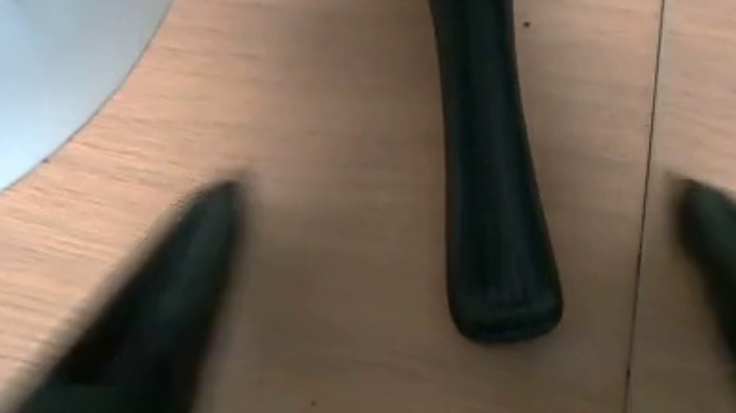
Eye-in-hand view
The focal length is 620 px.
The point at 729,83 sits 16.9 centimetres from the camera.
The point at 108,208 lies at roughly 16.1 centimetres from the camera.
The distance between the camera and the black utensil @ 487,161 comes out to 13.8 centimetres.
